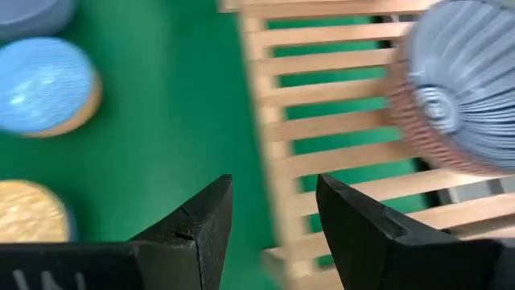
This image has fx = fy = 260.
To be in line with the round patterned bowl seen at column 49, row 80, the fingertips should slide 25.9 centimeters left.
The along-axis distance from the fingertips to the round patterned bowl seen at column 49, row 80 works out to 22.4 centimeters.
